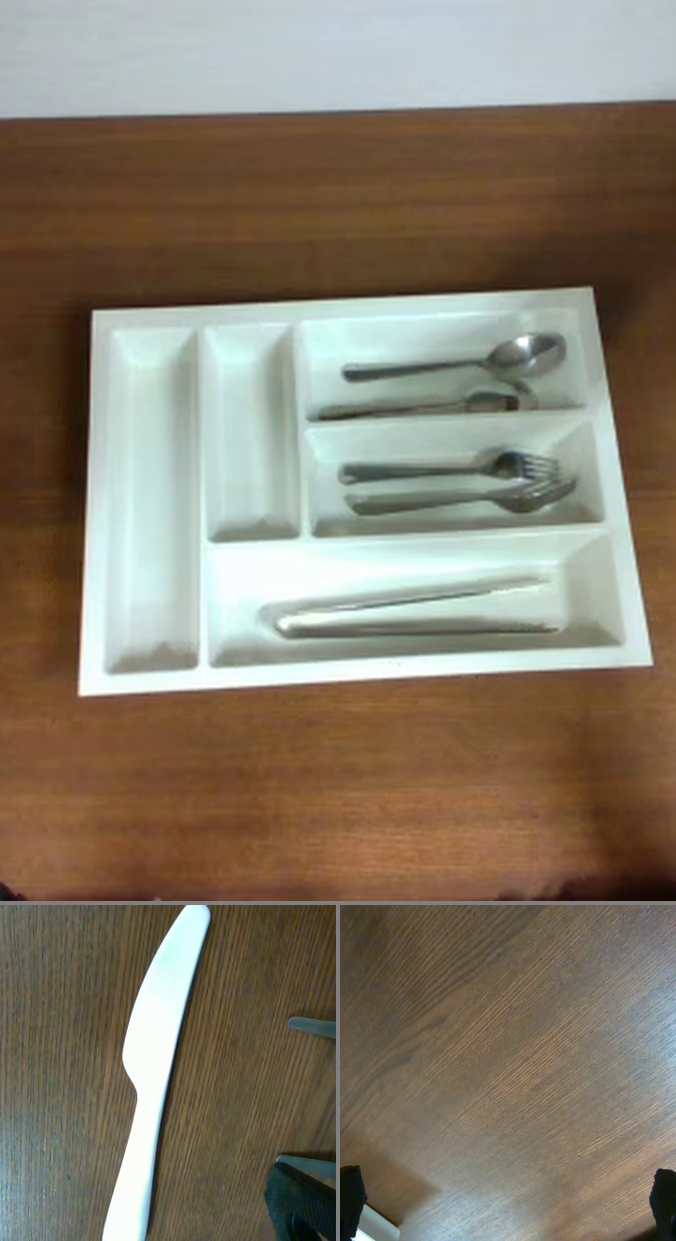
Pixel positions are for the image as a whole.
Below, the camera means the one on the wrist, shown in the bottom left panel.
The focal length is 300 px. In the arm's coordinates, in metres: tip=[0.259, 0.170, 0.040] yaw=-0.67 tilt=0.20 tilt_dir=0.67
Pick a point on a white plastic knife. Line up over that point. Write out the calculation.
White plastic knife: pixel (151, 1073)
Spot straight below the gripper: (118, 1116)
Offset right in the picture ≈ 0.015 m
Offset up in the picture ≈ 0.022 m
Picture right, in the arm's axes = (cos(yaw), sin(yaw)) = (cos(-0.67), sin(-0.67)) = (0.784, -0.621)
Picture up, in the arm's axes = (-sin(yaw), cos(yaw)) = (0.621, 0.784)
Move = offset right × picture right + offset up × picture up = 0.015 × (0.784, -0.621) + 0.022 × (0.621, 0.784) = (0.025, 0.008) m
New position = tip + move = (0.259, 0.170) + (0.025, 0.008) = (0.284, 0.178) m
Distance to move = √(0.025² + 0.008²) = 0.026 m
Lined up already (within 0.02 m)? 0.026 ≥ 0.02, so no
